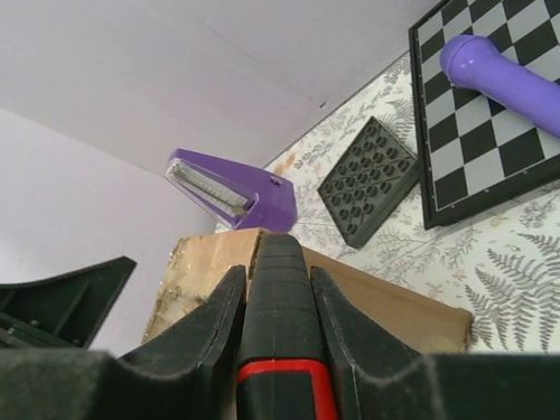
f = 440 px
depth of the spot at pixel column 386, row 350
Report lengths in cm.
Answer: 8.1 cm
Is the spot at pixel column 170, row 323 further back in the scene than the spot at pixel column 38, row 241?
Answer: no
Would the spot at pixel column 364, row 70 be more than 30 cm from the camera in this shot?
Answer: yes
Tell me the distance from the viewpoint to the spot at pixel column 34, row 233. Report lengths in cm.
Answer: 80.4 cm
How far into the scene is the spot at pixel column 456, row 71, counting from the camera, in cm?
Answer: 42.0 cm
